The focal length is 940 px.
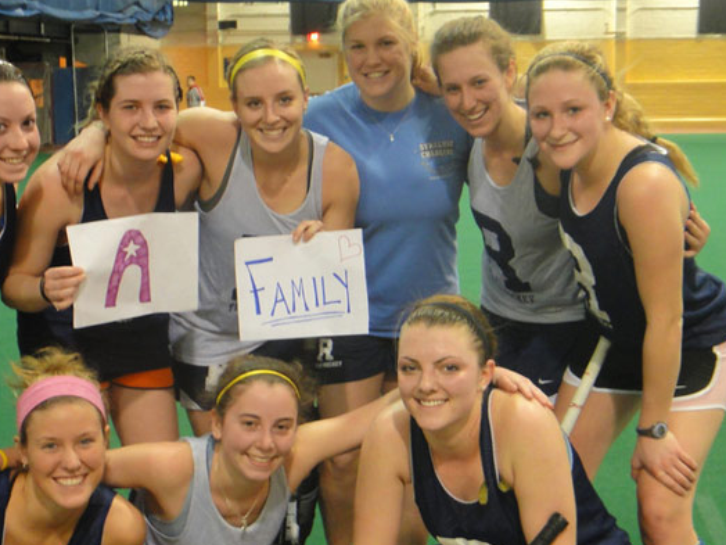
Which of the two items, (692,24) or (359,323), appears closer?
(359,323)

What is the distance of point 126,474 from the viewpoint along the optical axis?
8.18ft

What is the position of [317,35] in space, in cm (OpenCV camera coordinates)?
(-127, -667, 2658)

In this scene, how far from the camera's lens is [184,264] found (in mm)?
2924

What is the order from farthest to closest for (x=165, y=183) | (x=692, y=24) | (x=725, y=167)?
(x=692, y=24)
(x=725, y=167)
(x=165, y=183)

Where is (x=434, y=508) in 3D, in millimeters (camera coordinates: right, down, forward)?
(185, 613, 2454)

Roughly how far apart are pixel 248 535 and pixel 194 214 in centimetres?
98

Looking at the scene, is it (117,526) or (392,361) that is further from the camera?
(392,361)

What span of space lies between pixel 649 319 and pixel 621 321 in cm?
18

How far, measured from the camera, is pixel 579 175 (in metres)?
2.65

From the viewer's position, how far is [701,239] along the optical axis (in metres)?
2.74

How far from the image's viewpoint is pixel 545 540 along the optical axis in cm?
226

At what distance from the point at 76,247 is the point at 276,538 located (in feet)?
3.42

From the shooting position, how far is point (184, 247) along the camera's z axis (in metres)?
2.91

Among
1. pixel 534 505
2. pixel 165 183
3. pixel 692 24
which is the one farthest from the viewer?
pixel 692 24

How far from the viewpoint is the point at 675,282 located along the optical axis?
8.13 feet

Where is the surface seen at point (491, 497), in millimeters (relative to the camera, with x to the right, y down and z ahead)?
(323, 567, 2387)

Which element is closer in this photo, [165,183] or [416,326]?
[416,326]

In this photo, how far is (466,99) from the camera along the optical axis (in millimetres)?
2892

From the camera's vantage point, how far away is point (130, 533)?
7.95 ft

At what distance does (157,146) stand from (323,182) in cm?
54

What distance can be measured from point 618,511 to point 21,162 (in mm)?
2506

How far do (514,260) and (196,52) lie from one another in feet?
85.0
